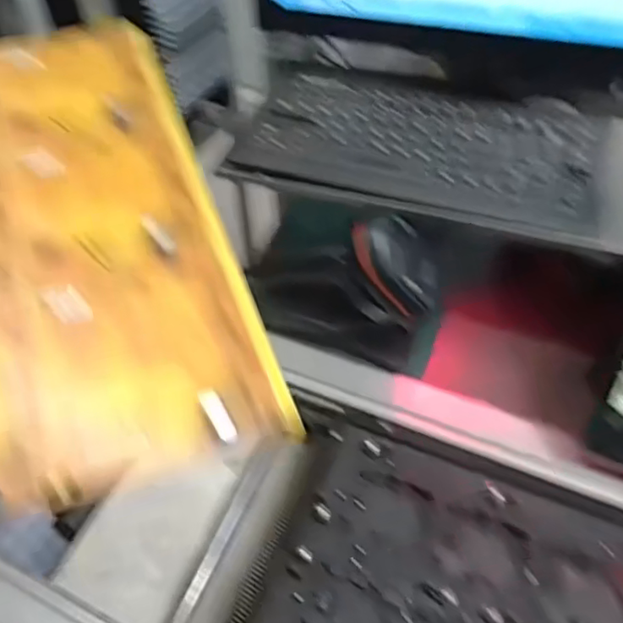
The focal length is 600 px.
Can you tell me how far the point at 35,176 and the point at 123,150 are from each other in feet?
0.118

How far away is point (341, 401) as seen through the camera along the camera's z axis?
0.541 m

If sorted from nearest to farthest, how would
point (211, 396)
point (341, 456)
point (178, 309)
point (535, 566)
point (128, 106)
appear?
point (211, 396) → point (178, 309) → point (128, 106) → point (535, 566) → point (341, 456)

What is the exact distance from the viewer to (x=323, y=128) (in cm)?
53.8

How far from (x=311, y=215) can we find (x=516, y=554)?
38.5 cm

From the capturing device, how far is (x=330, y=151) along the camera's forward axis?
20.53 inches

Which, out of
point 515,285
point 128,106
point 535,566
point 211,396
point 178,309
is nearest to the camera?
point 211,396

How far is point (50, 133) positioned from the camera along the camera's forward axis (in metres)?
0.232

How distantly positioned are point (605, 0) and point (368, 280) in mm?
257

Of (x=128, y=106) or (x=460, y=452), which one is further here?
(x=460, y=452)

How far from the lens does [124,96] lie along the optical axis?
244 mm

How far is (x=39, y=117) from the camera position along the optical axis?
0.236 m

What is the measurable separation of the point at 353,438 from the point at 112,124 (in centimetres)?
36.0

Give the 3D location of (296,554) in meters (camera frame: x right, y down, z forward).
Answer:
(-0.014, 0.182, 0.458)

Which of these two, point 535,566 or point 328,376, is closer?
point 535,566

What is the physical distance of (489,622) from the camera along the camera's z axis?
17.23 inches

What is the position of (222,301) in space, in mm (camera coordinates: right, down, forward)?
(-31, -4, 200)

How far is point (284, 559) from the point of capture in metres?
0.455

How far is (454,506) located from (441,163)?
10.82 inches

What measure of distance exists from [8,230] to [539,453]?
0.438 metres

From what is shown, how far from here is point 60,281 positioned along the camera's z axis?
0.196 m

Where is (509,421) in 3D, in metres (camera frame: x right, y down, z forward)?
(0.159, 0.089, 0.519)

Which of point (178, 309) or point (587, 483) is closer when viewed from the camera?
point (178, 309)
